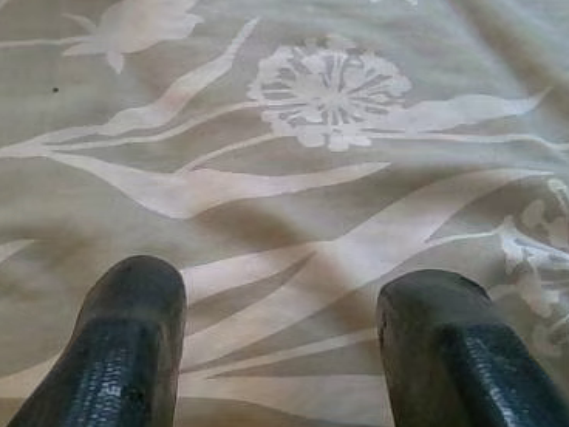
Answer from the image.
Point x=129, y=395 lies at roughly 6.0 cm from the camera.
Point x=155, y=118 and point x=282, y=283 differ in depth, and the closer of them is point x=282, y=283.
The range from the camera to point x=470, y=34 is 25.7 cm.
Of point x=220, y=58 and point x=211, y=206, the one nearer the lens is point x=211, y=206.
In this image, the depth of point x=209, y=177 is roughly 20.4 cm.
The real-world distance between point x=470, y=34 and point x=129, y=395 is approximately 23.4 cm.
